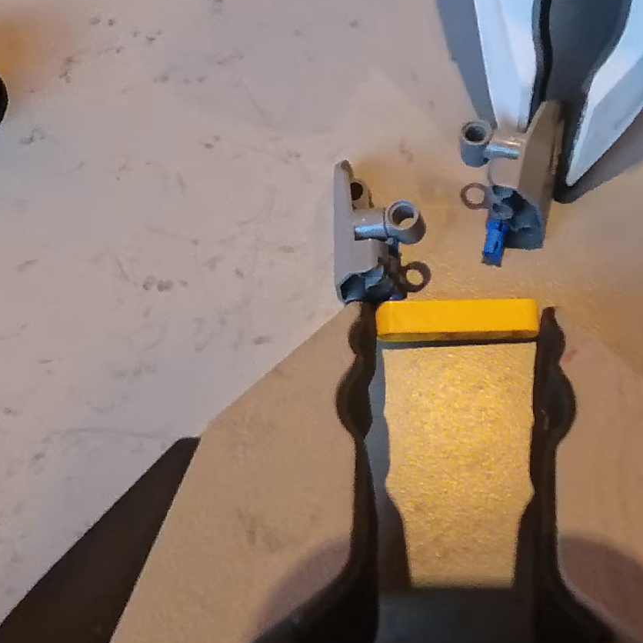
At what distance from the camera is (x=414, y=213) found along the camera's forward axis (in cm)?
13.6

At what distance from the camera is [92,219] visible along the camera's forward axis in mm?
181

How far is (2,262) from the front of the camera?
18.2cm

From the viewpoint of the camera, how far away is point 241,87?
18.5 cm

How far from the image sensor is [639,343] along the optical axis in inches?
5.53

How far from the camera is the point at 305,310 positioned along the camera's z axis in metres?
0.161

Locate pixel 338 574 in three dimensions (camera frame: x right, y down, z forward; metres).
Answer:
(0.002, 0.030, 0.072)

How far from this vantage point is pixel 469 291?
154 mm

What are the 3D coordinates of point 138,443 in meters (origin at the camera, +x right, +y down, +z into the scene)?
(-0.041, 0.030, 0.159)

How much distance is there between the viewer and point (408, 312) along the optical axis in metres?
0.145

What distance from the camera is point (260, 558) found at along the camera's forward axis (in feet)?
0.250
